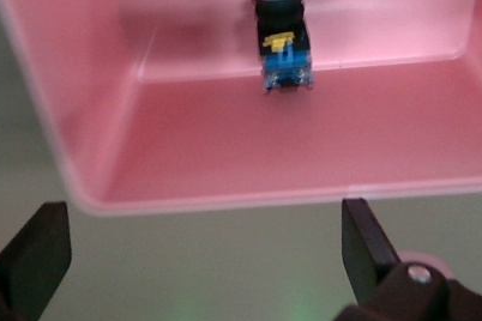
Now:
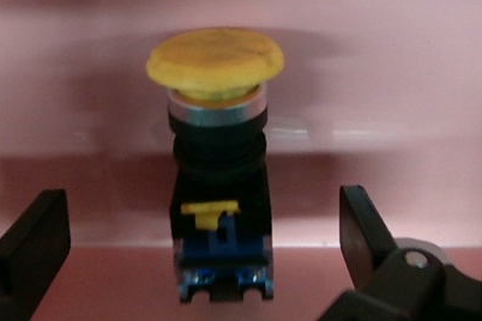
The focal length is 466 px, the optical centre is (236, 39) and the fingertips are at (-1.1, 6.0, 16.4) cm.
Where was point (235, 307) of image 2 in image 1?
[293, 95]
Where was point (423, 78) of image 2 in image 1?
out of view
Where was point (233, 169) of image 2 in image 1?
[288, 22]
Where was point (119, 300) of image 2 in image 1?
[230, 96]
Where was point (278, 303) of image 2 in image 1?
[315, 92]
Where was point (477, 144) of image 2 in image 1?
out of view
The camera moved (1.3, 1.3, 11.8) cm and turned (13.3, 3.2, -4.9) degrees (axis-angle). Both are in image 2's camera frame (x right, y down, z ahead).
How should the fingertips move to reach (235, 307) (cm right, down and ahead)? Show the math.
In image 1: (293, 95)
Lens distortion: small
With the camera's turn undone = (293, 95) rotated by (-13.3, -3.2, 4.9) degrees = (259, 213)
Disparity in y = 213 − 307 = -94 px
Pixels from centre = 213 − 39 = 174 px
Depth = (focal length × move down − pixels from centre × move ahead) / disparity = (466 × 1.3 − 174 × 11.8) / (-94) = (605.8 − 2053.2) / (-94) = -1447.4 / (-94) = 15.4 cm
Right of the camera = (x − centre x) × depth / focal length = (235 − 236) × 15.4 / 466 = 0.0 cm
Down from the camera = (y − centre y) × depth / focal length = (307 − 39) × 15.4 / 466 = 8.9 cm
From the fingertips = (right, down, depth) − fingertips = (0.0, 8.9, 15.4) − (-1.1, 6.0, 16.4) = (1.1, 2.9, -1.0) cm
Would the fingertips close on that exact spot? no
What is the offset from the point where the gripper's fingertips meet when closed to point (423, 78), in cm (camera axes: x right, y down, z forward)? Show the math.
In image 1: out of view, so can't triangulate
Estimated depth ≈ 15.2 cm
Right of the camera = (x − centre x) × depth / focal length = (423 − 236) × 15.2 / 466 = 6.1 cm
Down from the camera = (y − centre y) × depth / focal length = (78 − 39) × 15.2 / 466 = 1.3 cm
From the fingertips = (right, down, depth) − fingertips = (6.1, 1.3, 15.2) − (-1.1, 6.0, 16.4) = (7.2, -4.7, -1.2) cm
Would the fingertips close on that exact spot? no
